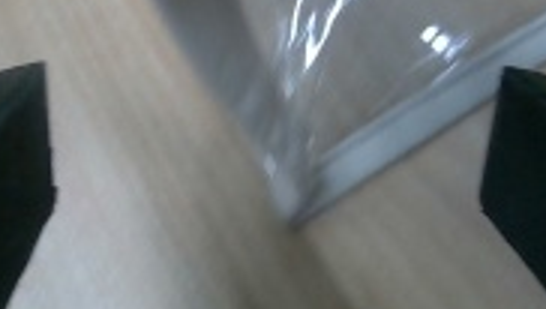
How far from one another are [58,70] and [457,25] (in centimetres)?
10.7

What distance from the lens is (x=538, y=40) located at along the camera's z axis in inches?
6.66

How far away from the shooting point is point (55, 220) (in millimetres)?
161

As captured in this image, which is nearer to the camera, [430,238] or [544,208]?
[544,208]

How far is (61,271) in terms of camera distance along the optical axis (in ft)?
0.517

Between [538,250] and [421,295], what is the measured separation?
0.061m

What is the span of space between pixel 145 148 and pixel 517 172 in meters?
0.095

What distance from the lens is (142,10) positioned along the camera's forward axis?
17.7cm

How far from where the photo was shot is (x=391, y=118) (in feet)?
0.540

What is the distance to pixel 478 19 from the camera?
172mm

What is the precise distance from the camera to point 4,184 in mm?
80

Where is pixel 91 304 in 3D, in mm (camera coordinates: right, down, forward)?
(-43, 35, 155)

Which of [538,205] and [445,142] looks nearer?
[538,205]

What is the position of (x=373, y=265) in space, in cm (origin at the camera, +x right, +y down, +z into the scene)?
(2.2, 2.5, 15.5)

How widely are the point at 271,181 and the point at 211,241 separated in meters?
0.020

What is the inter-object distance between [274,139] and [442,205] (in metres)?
0.042

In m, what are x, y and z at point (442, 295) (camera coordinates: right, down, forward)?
(0.037, 0.030, 0.153)

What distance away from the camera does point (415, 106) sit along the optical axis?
16.5 centimetres

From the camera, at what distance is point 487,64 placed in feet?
0.550

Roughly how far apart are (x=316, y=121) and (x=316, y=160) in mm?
10
